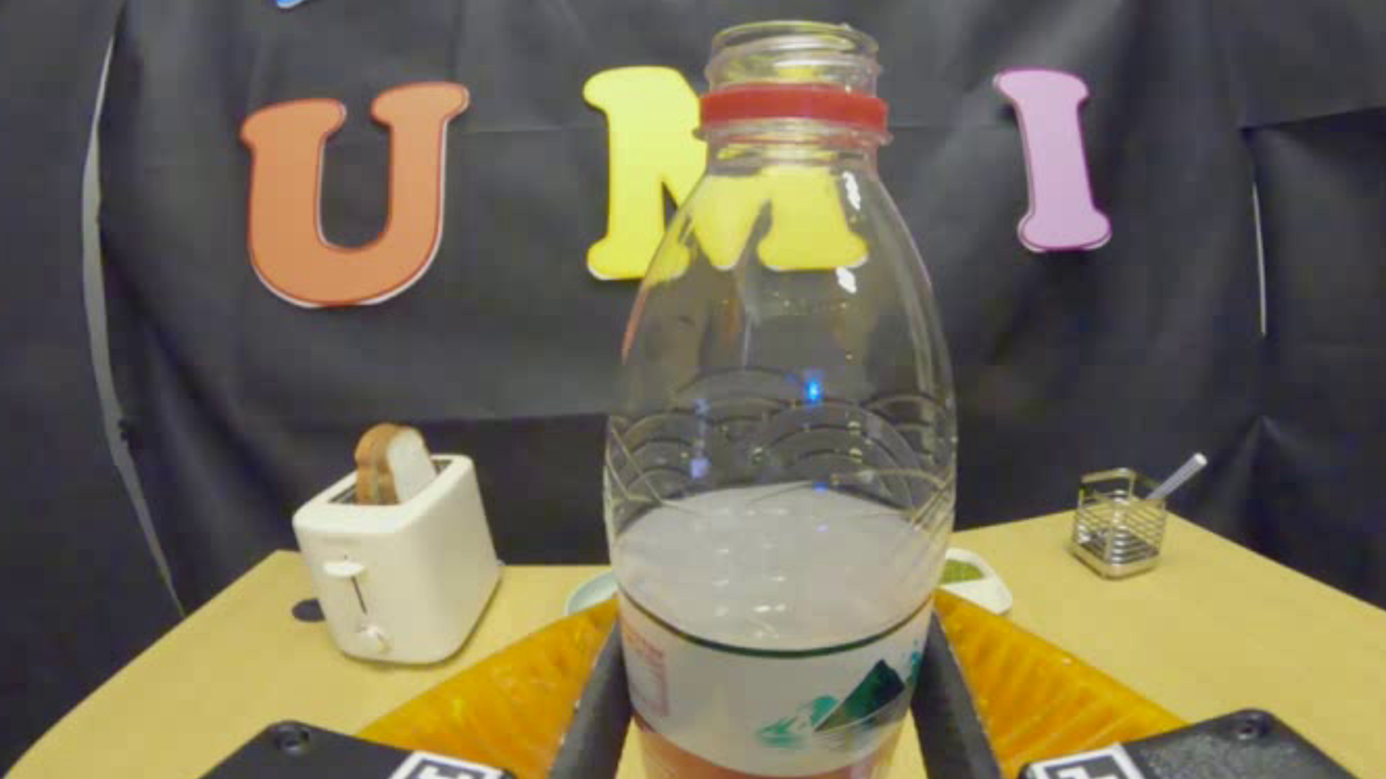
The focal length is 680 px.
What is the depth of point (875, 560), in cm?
9.7
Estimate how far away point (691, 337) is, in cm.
9.8
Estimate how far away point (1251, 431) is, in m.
0.98
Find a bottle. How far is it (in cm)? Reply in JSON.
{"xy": [787, 412], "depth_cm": 9.4}
